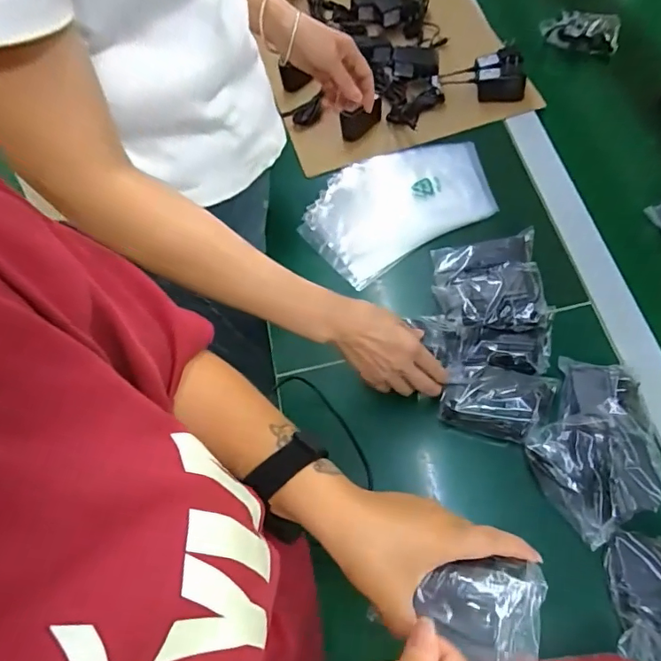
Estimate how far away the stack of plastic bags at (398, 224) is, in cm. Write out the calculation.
Opposite edges: (313, 249), (478, 154)
Actual size ≈ 27.4 cm
Size in the image = √((478 − 313)² + (249 − 154)²) = 190 px
Focal length ≈ 490 px
Depth = focal length × actual size / size in the image = 490 × 27.4 / 190 = 70.7 cm
